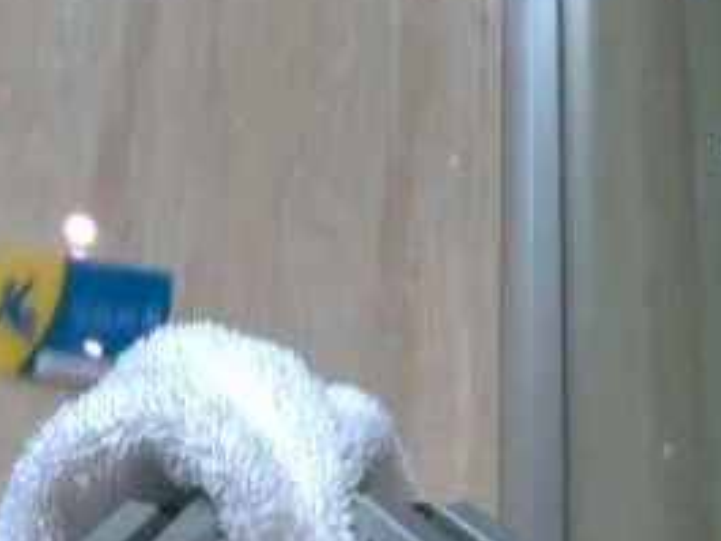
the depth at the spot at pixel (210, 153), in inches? roughly 24.2 inches
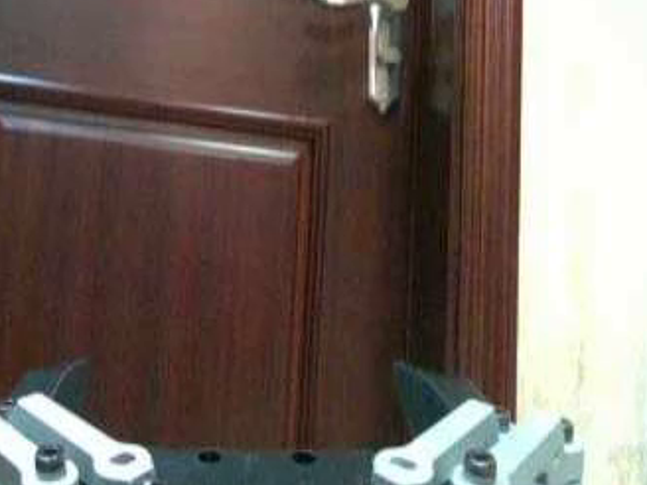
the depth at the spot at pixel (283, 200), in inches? roughly 31.9 inches
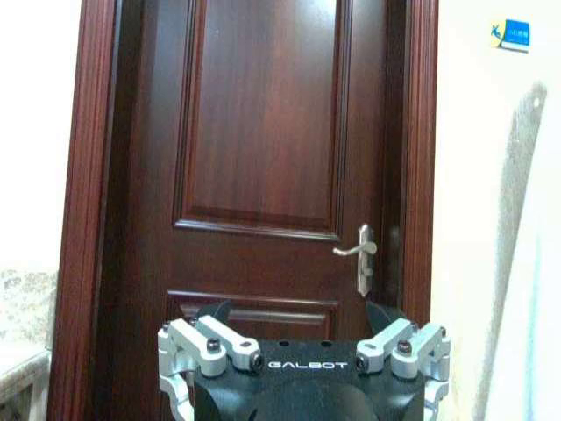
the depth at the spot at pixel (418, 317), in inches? roughly 26.4 inches
